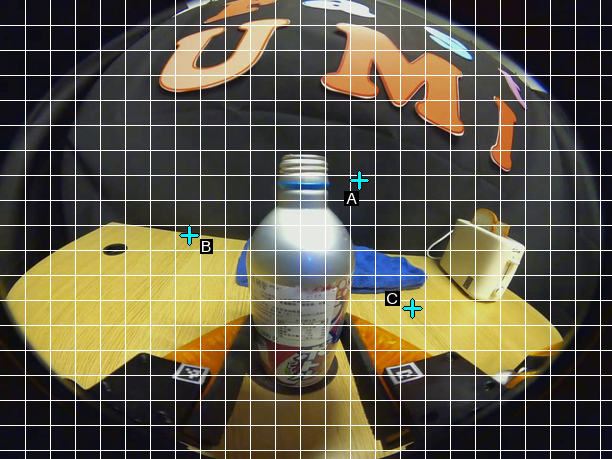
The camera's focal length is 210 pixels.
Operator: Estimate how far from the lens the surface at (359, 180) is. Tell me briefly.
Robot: Roughly 0.433 m from the viewpoint.
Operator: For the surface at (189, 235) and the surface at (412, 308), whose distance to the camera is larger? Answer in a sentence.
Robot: The surface at (189, 235) sits farther back.
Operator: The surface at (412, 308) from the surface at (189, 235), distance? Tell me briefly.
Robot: Roughly 0.519 m in a straight line.
